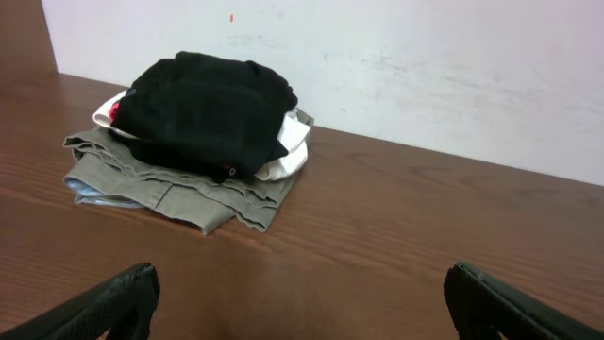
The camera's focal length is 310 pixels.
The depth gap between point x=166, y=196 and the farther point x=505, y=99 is 22.5 cm.
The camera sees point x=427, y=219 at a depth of 41.5 cm.
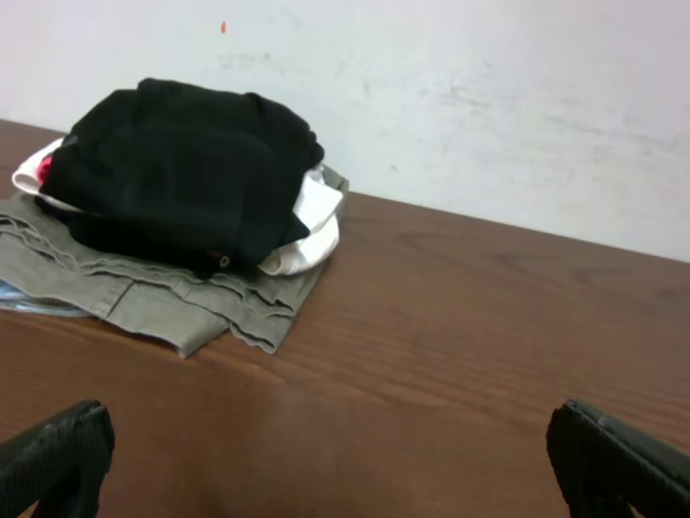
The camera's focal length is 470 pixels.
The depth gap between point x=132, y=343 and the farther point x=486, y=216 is 29.1 cm.
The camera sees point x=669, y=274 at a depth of 58.3 cm.
